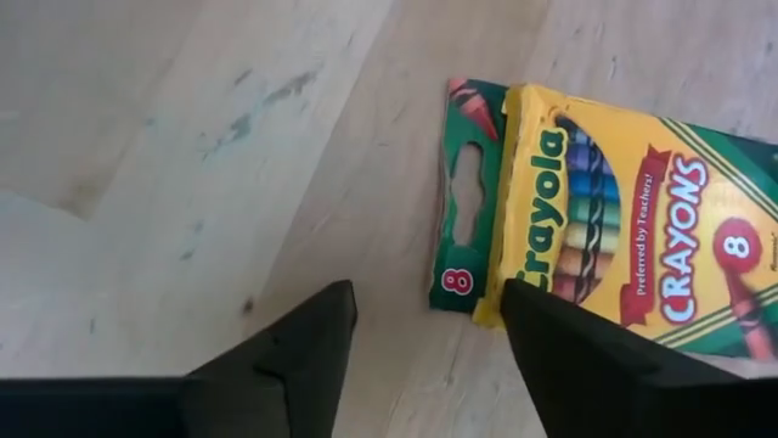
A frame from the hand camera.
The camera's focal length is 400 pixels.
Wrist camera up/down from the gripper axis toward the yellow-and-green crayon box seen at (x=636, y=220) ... up
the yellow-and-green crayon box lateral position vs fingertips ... right 63 millimeters
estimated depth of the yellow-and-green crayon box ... 117 millimeters
